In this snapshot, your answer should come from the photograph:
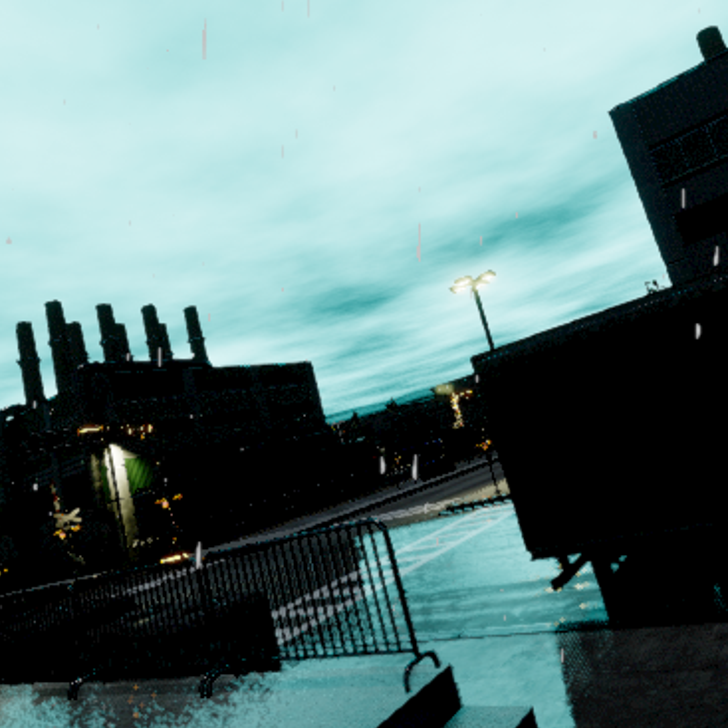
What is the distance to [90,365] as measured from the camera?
52.5 m

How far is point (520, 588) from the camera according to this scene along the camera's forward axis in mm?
12185

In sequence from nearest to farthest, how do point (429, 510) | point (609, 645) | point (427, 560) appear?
point (609, 645)
point (427, 560)
point (429, 510)

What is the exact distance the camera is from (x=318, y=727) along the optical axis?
3.80 meters

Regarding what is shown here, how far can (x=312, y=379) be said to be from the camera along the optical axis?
70.6 m

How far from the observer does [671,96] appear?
26.0 m

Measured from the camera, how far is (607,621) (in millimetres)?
8164

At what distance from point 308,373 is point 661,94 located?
163 feet

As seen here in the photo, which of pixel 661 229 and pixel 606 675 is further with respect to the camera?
pixel 661 229

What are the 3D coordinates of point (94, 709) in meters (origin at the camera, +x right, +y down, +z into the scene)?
(-2.23, 2.86, 5.66)

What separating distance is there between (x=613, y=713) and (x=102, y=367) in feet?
174

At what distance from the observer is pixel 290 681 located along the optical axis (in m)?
4.81

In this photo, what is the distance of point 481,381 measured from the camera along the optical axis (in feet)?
29.3

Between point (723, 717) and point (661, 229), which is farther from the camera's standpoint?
point (661, 229)

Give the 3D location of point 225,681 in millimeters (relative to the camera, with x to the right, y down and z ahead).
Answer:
(-1082, 2514, 5322)

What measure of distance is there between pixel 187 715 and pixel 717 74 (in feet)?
97.1

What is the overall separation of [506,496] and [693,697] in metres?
20.4

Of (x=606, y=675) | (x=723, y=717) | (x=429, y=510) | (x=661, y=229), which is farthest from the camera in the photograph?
(x=429, y=510)

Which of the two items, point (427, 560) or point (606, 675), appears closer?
point (606, 675)

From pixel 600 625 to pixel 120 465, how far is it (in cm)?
4838

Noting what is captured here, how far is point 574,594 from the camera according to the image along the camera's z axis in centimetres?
1080

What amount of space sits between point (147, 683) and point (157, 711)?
1050 millimetres

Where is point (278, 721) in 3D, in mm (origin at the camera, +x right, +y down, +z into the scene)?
(-503, 2176, 4086)
